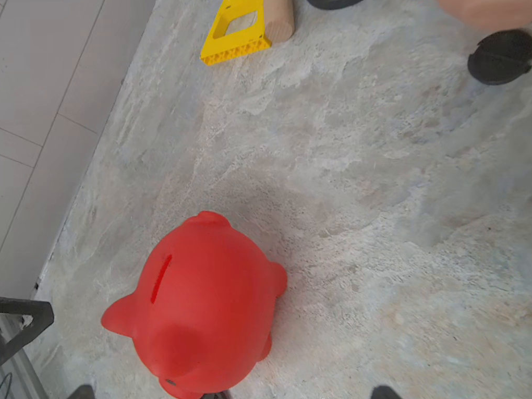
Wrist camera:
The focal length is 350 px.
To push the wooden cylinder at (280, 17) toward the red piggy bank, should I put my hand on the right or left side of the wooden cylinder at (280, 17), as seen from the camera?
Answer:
right
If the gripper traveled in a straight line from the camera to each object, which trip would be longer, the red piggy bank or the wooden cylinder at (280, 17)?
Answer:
the wooden cylinder
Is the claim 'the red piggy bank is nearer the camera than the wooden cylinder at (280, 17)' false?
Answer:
no
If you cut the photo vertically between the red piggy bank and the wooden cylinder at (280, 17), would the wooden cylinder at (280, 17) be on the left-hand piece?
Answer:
no
